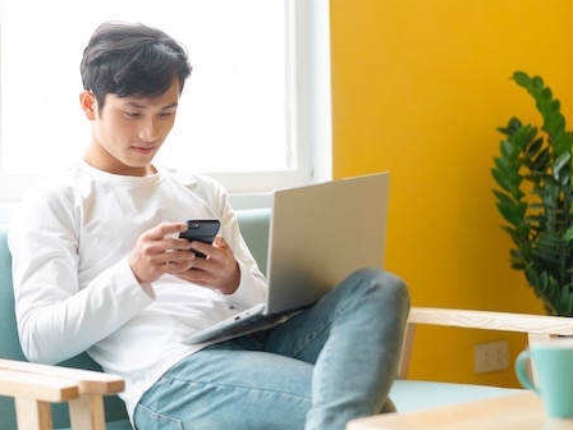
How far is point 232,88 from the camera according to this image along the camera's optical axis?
3212 millimetres

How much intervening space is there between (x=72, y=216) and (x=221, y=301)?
0.34 meters

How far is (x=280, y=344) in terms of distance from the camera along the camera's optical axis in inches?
88.8

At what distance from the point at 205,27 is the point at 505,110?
115 centimetres

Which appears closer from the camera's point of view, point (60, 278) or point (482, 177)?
point (60, 278)

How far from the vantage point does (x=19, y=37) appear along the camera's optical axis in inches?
107

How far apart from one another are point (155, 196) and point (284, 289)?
486 millimetres

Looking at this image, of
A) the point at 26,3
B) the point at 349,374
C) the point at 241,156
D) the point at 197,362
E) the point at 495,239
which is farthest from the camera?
the point at 495,239

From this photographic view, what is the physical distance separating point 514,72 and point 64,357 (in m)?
2.04

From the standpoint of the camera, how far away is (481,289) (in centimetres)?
376

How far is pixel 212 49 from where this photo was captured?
316cm

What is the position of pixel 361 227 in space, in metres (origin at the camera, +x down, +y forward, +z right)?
(0.02, 2.25, 0.14)

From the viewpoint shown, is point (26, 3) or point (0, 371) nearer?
point (0, 371)

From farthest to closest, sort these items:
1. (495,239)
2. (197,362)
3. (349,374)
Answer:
(495,239), (197,362), (349,374)

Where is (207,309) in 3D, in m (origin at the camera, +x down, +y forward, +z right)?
(0.19, 2.38, -0.16)

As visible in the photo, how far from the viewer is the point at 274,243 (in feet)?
6.61

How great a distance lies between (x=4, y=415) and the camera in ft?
7.51

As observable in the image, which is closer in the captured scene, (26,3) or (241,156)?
(26,3)

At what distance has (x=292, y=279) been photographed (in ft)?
6.88

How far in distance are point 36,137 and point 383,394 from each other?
4.15 ft

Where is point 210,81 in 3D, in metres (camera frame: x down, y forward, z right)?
(-0.35, 3.16, -0.20)

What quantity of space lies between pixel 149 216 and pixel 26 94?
538 mm

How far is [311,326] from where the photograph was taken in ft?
7.07
